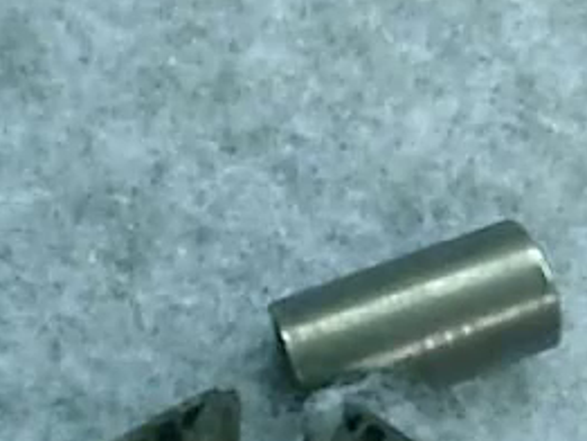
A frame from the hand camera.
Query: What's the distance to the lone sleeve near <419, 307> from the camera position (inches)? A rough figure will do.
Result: 5
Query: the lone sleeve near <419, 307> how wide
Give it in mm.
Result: 17
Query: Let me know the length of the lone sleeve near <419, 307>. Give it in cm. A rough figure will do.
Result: 3
